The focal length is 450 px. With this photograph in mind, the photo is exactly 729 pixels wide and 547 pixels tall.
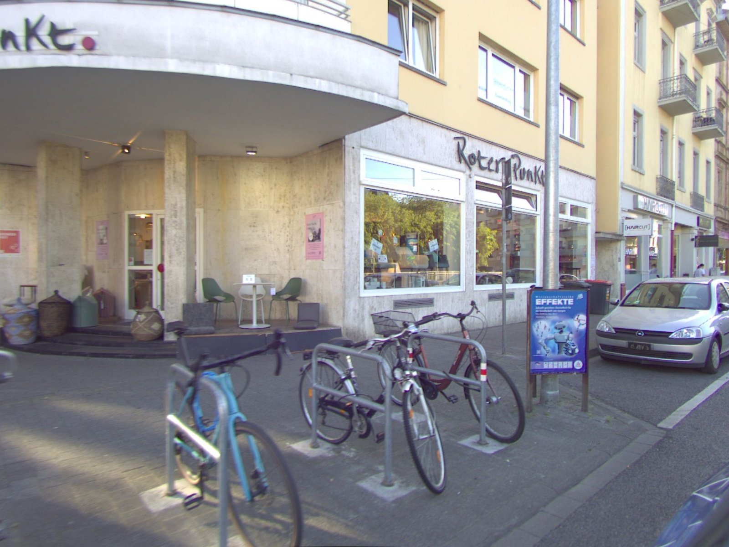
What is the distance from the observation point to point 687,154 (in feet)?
76.8

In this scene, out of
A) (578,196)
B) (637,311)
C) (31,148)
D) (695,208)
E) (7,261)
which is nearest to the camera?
(637,311)

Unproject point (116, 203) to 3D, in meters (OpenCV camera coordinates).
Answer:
(-5.29, -1.43, 9.39)

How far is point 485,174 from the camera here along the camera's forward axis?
35.7 feet

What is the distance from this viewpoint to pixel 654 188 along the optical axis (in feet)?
64.1

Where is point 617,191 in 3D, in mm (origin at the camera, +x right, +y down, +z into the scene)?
(9275, -2901, 17087)

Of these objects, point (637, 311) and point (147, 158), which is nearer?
point (637, 311)

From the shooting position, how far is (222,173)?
8896mm

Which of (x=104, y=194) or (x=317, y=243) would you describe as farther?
(x=104, y=194)

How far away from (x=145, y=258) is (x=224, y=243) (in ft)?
5.88

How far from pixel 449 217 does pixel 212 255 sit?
5.39 m

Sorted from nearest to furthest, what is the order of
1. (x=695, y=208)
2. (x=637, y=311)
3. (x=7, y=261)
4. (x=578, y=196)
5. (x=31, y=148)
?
(x=637, y=311) < (x=31, y=148) < (x=7, y=261) < (x=578, y=196) < (x=695, y=208)

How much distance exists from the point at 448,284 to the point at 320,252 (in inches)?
124

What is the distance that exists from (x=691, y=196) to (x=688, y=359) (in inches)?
831

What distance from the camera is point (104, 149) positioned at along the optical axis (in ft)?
28.0

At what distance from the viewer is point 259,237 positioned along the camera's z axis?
9048mm

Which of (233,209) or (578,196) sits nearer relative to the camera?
(233,209)

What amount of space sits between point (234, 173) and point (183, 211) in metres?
1.92

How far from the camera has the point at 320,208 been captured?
835 cm

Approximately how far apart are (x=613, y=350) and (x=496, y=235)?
35.0 feet

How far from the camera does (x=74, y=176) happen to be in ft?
33.1

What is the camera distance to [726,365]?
7.43m

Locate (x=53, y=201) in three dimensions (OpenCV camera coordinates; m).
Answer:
(-5.60, -1.24, 7.87)
